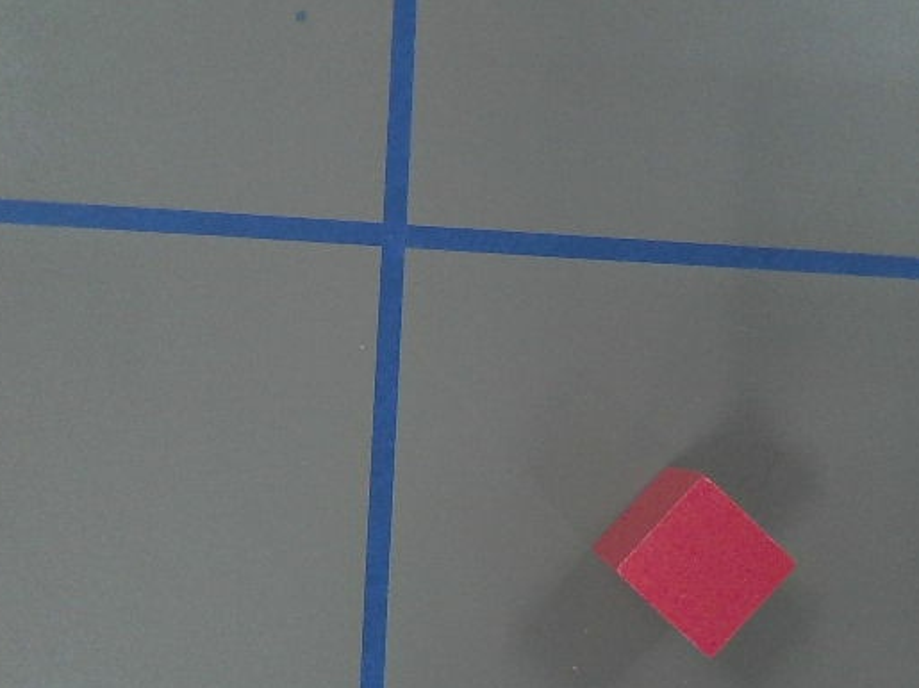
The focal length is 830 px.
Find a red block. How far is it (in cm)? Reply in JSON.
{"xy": [684, 544], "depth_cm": 31.2}
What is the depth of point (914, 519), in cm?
36.9
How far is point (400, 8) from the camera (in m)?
0.35
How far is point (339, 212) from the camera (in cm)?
35.1
